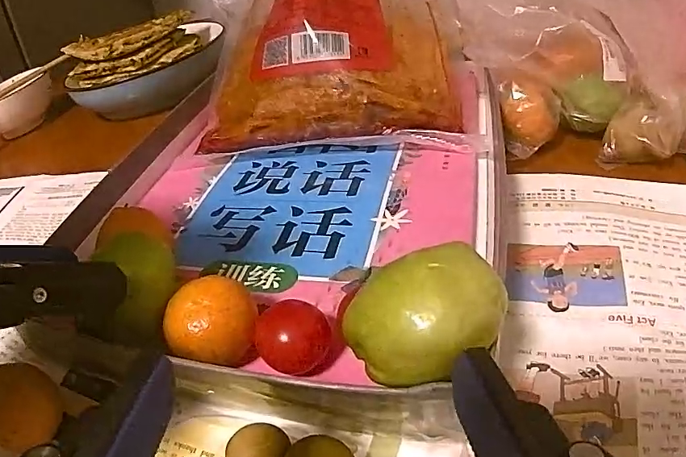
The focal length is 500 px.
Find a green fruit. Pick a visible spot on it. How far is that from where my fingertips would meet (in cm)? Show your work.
Where the fingertips would meet: pixel (321, 362), depth ~ 12.9 cm
Green fruit: pixel (432, 305), depth ~ 13.2 cm
Ahead = object depth - fingertip depth = 13.2 - 12.9 = 0.3 cm
Right of the fingertips ~ 3.0 cm
Down from the fingertips ~ -1.5 cm
Straight-line distance = sqrt(ahead**2 + right**2 + down**2) = sqrt(0.3**2 + 3.0**2 + (-1.5)**2) = 3.4 cm
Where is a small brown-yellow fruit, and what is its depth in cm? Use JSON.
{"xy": [20, 410], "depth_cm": 16.9}
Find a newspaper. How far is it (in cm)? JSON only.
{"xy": [683, 326], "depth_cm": 17.2}
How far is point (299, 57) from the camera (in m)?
0.305
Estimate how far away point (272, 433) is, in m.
0.161
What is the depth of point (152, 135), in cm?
32.9
